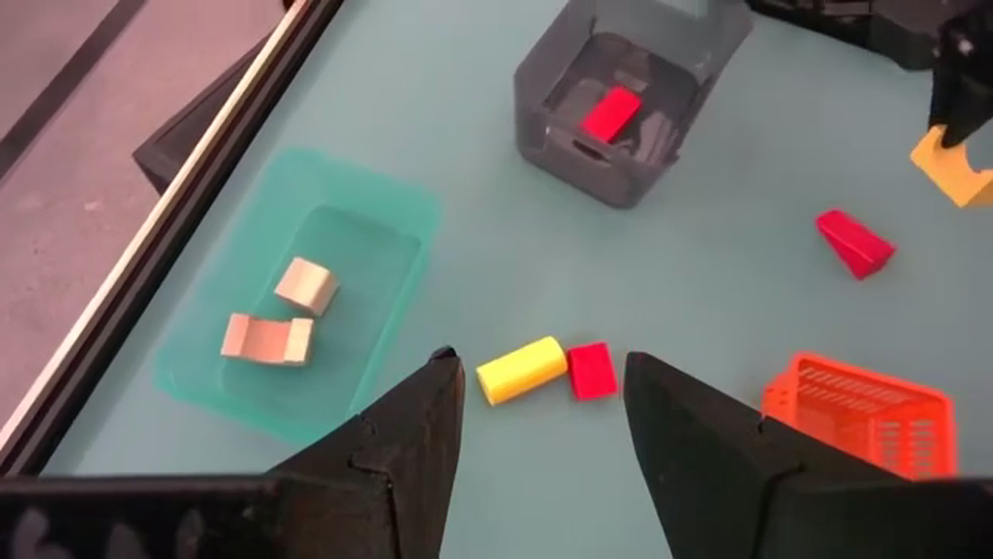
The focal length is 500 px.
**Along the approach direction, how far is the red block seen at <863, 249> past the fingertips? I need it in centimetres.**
Around 30.9 cm to go.

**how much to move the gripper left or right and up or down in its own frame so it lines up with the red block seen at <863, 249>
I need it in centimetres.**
The alignment correction needed for the red block seen at <863, 249> in the tool frame is 29.5 cm right and 6.0 cm down.

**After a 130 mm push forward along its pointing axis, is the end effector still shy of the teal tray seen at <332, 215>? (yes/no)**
Yes

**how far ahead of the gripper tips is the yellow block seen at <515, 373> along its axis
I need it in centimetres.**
Estimated 21.6 cm.

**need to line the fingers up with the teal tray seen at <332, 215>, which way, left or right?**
Left, that's it.

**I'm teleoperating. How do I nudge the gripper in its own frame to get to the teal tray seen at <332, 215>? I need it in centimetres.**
The hand-frame displacement from the fingertips to the teal tray seen at <332, 215> is 15.0 cm left, 3.2 cm down and 31.2 cm forward.

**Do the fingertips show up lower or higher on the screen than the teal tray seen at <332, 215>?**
The fingertips are lower in the picture.

